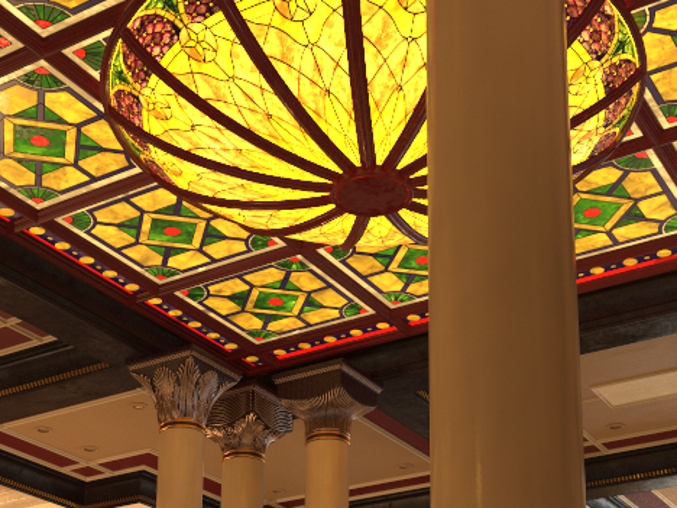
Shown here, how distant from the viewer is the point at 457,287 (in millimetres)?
2926

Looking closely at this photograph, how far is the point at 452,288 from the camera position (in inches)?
116

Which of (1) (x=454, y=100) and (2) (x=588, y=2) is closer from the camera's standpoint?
(1) (x=454, y=100)

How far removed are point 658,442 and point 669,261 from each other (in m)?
3.95

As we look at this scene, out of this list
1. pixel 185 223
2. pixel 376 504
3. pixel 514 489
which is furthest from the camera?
pixel 376 504

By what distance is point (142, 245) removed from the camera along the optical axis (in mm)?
8944

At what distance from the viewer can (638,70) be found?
708cm

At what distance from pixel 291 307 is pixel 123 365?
1435 millimetres

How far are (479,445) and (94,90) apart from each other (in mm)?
5067

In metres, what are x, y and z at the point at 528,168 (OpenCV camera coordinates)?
(0.43, -0.19, 3.02)

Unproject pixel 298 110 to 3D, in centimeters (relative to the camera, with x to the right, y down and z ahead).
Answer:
(-22, -69, 668)

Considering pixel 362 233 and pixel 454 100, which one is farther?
pixel 362 233

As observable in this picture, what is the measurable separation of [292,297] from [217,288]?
571mm

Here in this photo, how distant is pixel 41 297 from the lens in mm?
9006

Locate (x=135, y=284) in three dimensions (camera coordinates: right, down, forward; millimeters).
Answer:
(-1501, 227, 9457)

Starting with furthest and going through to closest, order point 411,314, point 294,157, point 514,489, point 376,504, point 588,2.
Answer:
point 376,504, point 411,314, point 294,157, point 588,2, point 514,489

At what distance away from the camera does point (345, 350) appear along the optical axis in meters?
10.4

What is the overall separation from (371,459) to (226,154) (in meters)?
6.54

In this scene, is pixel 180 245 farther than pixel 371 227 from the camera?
Yes

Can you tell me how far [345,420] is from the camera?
10041 millimetres

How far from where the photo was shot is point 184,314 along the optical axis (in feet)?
32.5

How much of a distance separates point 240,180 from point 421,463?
6568mm

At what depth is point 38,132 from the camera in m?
7.75
